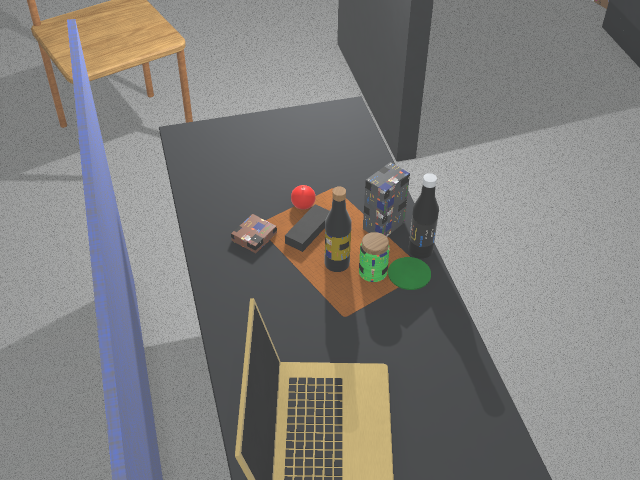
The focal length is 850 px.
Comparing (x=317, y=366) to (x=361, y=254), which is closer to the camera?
(x=317, y=366)

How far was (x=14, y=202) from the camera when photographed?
307.4 centimetres

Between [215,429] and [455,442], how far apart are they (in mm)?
936

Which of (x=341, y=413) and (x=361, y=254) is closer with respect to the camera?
(x=341, y=413)

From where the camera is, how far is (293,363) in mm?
1801

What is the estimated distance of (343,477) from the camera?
1615mm

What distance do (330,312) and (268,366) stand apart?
0.270 metres

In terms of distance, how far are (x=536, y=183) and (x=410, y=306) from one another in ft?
4.663

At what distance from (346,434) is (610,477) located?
101.3 centimetres

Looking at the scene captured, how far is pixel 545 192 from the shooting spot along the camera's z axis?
123.21 inches

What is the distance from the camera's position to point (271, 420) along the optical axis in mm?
1657

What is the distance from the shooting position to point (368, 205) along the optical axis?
2.033 metres

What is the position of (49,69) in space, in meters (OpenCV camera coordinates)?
(-1.018, -0.642, 3.187)

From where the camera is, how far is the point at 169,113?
11.324 ft

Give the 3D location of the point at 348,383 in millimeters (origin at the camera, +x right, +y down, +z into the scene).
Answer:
(59, 299, 1766)

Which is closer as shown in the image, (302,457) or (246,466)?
(246,466)

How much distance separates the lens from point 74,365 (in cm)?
256.8
